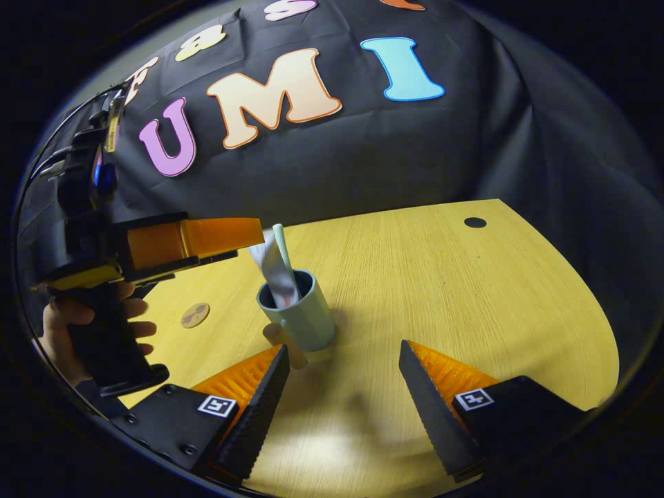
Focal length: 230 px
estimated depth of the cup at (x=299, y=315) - 0.236 meters
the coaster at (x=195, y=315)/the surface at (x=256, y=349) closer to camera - The surface at (x=256, y=349)
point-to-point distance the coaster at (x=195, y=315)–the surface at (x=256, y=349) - 0.224 meters
